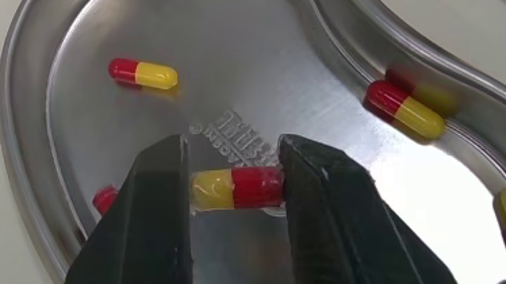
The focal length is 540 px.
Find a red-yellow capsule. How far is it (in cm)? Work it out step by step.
Position in the image: (387, 100)
Edges: (368, 90), (441, 133)
Span in pixels = √((441 - 368)² + (133 - 90)²) = 85 px
Actual span ≈ 2.2 cm
Distance from the camera = focal length × actual span / span in pixels = 540 × 2.2 / 85 = 14.0 cm
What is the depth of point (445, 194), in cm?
13.7
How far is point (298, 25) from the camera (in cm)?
16.6
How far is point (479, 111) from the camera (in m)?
0.134
